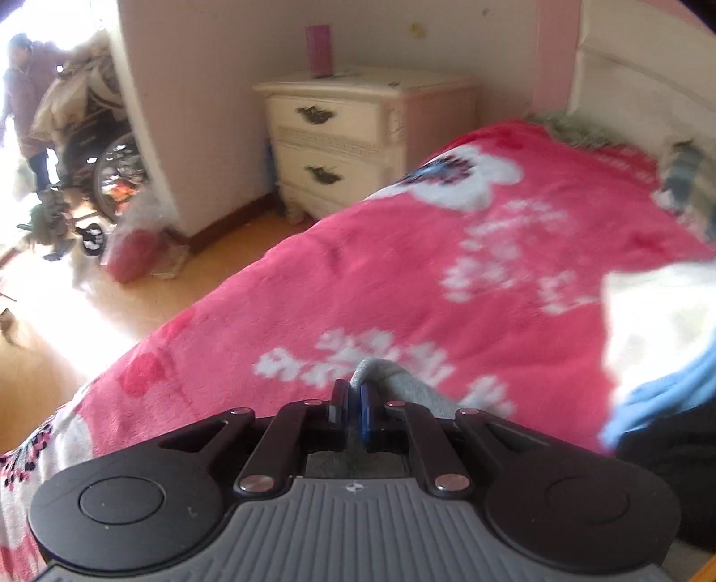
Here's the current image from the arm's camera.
What is the Euclidean distance between the spot at pixel (348, 374) and the cream nightstand at (353, 130)?
About 66.7 cm
Find the real distance, not the image one, between the spot at pixel (446, 301) and the spot at pixel (456, 380).
About 7.1 cm
I need to know: is the cream nightstand at (353, 130) nearer the camera than the spot at pixel (185, 261) is?
Yep
Given 40 cm, is the spot at pixel (562, 309) nearer the camera than that?
Yep
